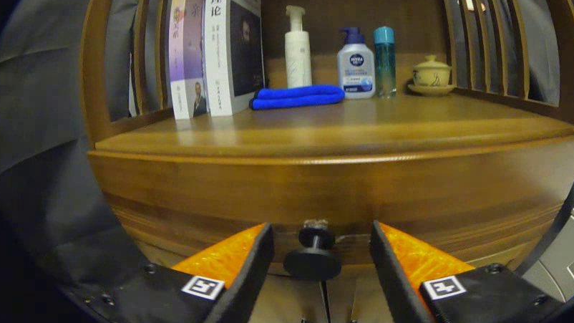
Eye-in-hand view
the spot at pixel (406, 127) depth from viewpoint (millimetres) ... 170
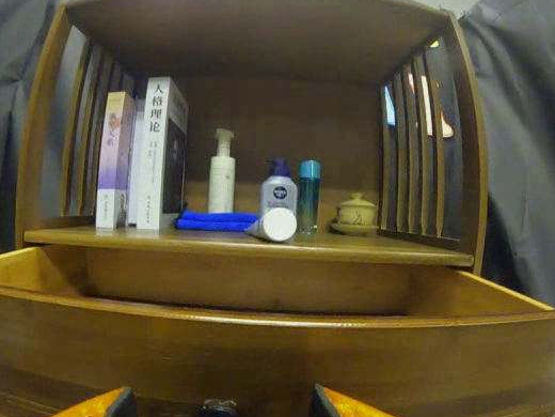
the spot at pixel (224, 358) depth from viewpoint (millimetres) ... 140
